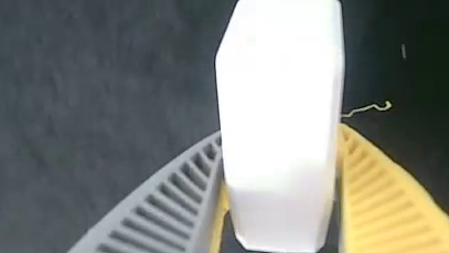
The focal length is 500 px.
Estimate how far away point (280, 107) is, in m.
0.103
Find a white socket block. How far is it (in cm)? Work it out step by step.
Location: (280, 62)
Edges: (221, 122), (338, 122)
Apparent size = 338 - 221 = 117 px
Real size ≈ 2.5 cm
Distance = focal length * real size / apparent size = 500 * 2.5 / 117 = 10.7 cm
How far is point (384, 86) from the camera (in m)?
0.144
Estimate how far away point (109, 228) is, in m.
0.095
